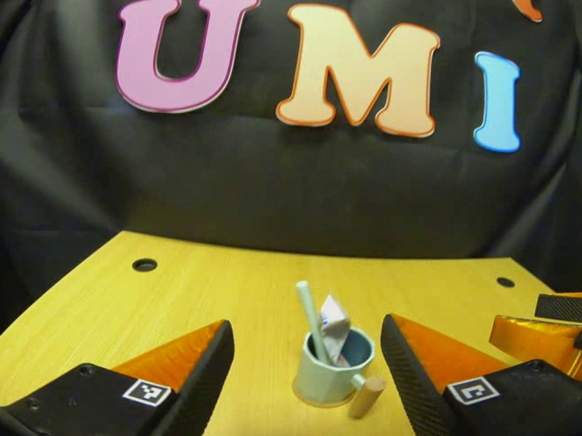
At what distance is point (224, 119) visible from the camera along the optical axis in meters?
0.536

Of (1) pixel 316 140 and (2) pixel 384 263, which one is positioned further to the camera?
(2) pixel 384 263

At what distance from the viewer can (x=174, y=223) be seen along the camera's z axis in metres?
0.649

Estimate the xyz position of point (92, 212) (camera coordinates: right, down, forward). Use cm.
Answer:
(-48.9, -0.7, 58.3)

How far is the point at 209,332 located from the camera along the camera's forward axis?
13.0 centimetres

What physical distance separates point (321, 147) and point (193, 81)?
308mm

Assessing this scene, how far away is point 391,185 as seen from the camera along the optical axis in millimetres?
613

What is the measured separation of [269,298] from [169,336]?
205 millimetres

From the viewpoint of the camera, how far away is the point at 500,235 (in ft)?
2.239

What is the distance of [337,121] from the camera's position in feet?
1.801

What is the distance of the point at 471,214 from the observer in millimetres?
649

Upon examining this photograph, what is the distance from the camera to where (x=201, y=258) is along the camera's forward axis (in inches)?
24.07

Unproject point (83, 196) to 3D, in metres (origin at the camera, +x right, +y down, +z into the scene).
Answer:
(-0.500, -0.048, 0.560)

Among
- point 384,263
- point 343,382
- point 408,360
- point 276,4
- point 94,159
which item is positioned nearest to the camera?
point 408,360

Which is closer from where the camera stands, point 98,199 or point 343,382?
point 343,382

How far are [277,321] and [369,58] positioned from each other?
598 millimetres

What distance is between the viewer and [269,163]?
1.923 feet

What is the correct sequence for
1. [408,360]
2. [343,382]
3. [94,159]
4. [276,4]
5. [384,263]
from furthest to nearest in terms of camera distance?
1. [384,263]
2. [94,159]
3. [276,4]
4. [343,382]
5. [408,360]

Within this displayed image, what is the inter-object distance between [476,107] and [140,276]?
85.0 cm

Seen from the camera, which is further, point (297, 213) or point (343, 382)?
point (297, 213)

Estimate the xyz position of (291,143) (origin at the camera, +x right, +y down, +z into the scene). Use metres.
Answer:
(0.000, -0.171, 0.567)

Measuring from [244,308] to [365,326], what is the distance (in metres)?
0.214

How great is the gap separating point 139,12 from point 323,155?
564mm
